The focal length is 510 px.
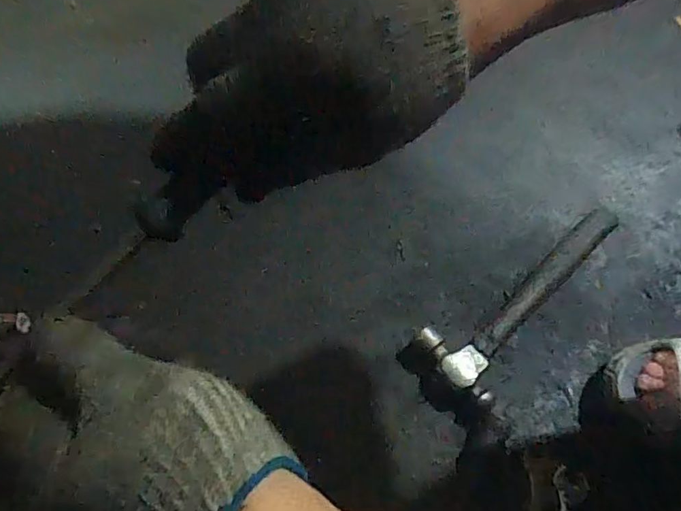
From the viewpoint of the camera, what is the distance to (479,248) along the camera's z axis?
680 millimetres

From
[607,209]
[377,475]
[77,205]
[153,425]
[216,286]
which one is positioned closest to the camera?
[153,425]

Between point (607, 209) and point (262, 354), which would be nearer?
point (262, 354)

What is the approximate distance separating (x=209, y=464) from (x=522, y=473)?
44.6cm

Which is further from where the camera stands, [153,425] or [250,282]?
[250,282]

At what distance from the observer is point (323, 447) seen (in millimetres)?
561

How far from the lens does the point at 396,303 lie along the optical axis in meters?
0.647

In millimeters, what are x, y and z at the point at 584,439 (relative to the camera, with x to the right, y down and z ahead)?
(261, 197, 558)

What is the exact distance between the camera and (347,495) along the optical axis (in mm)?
544

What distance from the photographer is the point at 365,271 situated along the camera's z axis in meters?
0.665

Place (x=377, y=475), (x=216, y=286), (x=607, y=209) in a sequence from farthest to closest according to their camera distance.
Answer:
(x=607, y=209) > (x=216, y=286) > (x=377, y=475)

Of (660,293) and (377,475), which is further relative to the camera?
(660,293)

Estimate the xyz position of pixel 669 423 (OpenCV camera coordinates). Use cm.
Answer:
(34.6, 17.7, 54.9)

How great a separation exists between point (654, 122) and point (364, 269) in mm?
559

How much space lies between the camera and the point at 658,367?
0.557 metres

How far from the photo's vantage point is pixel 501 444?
1.811ft

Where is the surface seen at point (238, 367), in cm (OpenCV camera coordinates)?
(-11.6, 12.7, 58.1)

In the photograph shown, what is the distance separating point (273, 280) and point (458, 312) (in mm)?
233

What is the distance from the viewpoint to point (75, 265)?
1038 millimetres

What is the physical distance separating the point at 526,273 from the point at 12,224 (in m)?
0.945

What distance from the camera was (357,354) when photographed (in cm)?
61.1

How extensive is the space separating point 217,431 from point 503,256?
0.543 metres

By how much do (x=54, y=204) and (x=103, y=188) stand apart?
3.91 inches
